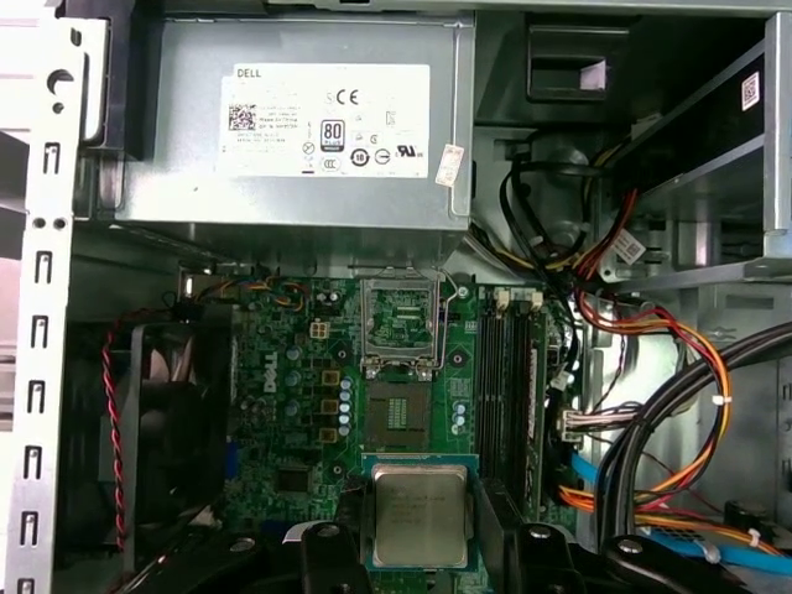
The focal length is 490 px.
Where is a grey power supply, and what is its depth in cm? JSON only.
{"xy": [296, 124], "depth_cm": 18.1}
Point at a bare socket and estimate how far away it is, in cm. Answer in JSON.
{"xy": [399, 415], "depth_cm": 31.6}
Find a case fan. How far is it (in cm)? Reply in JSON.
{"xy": [136, 422], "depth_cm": 17.7}
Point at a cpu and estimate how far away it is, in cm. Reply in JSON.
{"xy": [422, 514], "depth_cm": 15.3}
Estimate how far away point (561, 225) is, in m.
0.328
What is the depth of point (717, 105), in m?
0.214
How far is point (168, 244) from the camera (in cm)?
23.1
